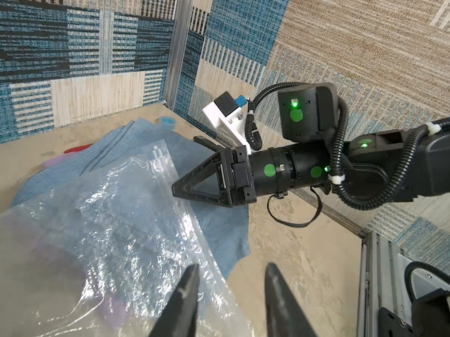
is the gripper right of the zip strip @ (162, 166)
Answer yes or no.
yes
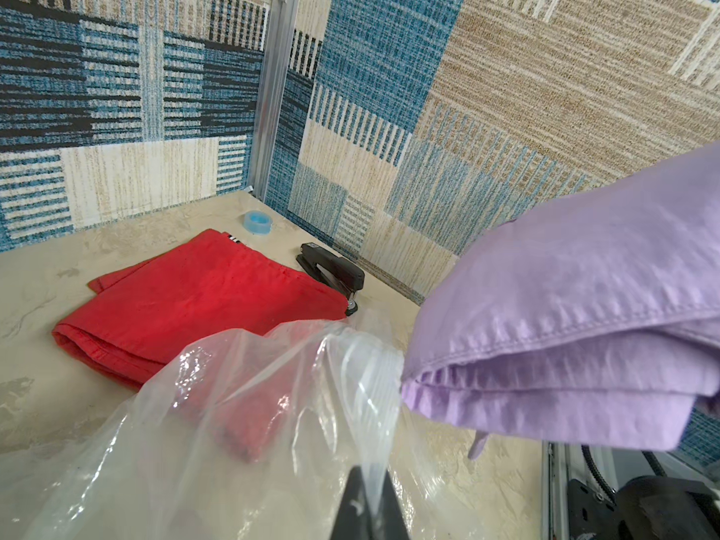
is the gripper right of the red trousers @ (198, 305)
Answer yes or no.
yes
